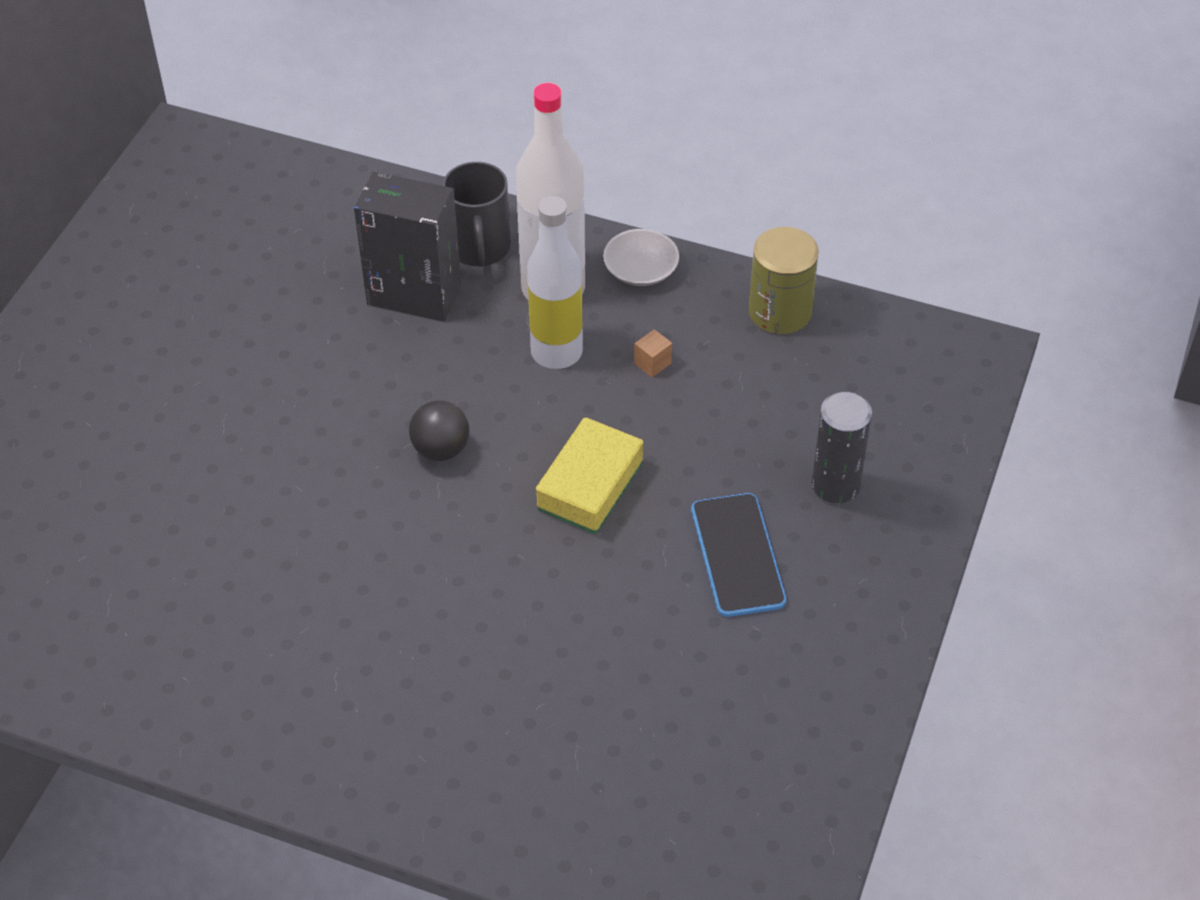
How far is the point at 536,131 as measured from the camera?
86.88 inches

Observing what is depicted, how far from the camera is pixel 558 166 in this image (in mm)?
2226

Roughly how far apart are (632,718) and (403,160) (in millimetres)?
1845

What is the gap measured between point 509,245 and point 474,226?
97 mm

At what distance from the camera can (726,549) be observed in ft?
7.066

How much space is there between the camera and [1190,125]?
3.705m

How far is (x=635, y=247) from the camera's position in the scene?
2.437 metres

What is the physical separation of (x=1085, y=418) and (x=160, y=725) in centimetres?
177.5

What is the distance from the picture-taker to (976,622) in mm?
3021

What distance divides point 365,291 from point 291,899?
890 millimetres

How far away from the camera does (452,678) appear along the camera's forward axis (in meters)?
2.063

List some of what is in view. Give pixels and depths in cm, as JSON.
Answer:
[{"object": "can", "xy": [841, 447], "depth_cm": 212.0}, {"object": "sponge", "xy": [589, 475], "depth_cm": 217.7}]

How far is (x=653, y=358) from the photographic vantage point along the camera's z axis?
229.2cm

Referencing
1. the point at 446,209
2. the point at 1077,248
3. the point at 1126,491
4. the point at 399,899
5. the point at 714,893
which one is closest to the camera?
the point at 714,893

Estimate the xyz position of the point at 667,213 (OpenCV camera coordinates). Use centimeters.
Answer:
(11.9, -41.7, 356.6)

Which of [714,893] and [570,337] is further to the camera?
[570,337]

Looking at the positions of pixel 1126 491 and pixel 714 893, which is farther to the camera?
pixel 1126 491

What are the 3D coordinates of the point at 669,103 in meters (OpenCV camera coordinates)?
(0.129, -0.642, 3.747)
